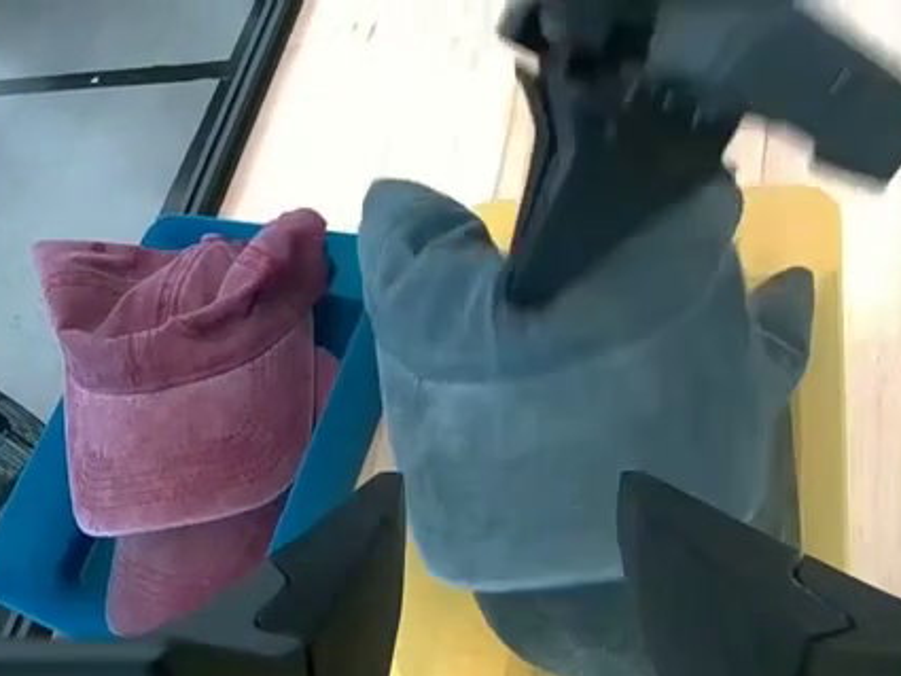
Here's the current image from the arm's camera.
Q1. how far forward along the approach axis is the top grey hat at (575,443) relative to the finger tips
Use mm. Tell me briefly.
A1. 137 mm forward.

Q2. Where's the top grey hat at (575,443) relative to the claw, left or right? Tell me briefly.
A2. Right for the top grey hat at (575,443).

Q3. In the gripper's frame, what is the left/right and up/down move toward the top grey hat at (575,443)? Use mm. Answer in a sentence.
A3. It's 35 mm right and 51 mm down in the gripper's frame.

